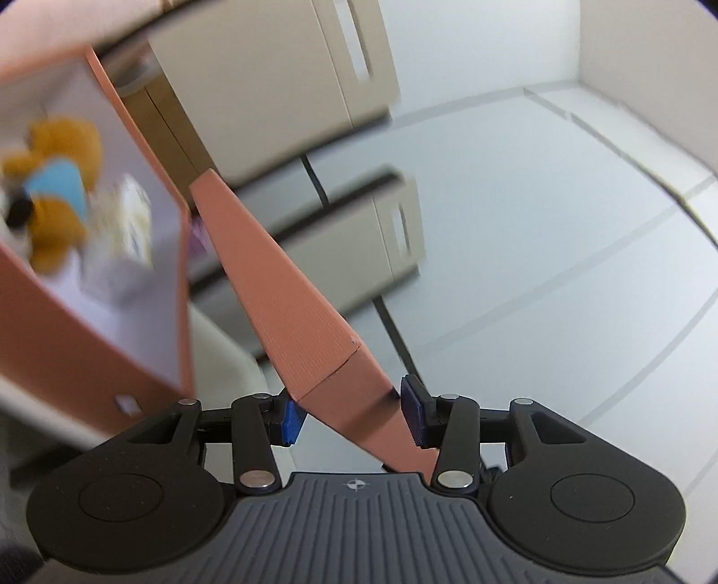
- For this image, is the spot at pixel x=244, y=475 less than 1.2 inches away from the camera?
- No
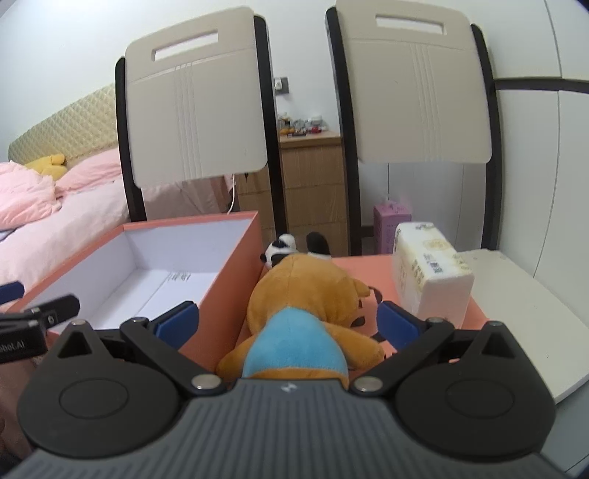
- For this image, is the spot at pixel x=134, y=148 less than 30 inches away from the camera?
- Yes
